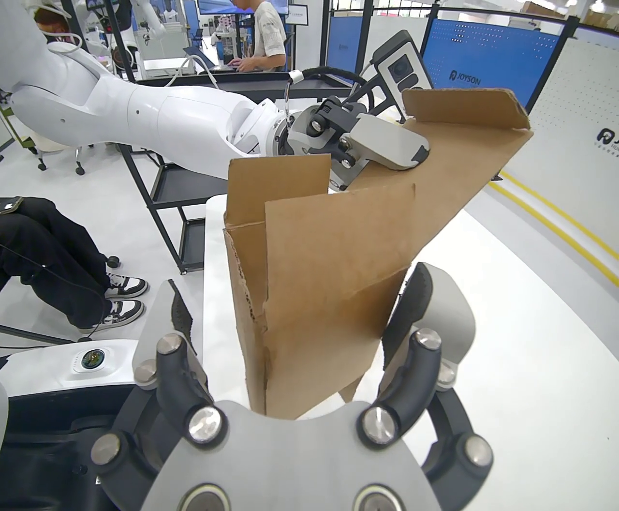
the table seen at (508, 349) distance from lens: 12 inches.
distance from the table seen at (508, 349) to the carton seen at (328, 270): 16 inches.
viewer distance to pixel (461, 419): 3 inches.
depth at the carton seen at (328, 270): 3 inches.
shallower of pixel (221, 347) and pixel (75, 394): Pixel (221, 347).
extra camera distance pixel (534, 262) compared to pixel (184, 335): 47 inches.
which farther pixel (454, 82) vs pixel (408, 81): Pixel (454, 82).
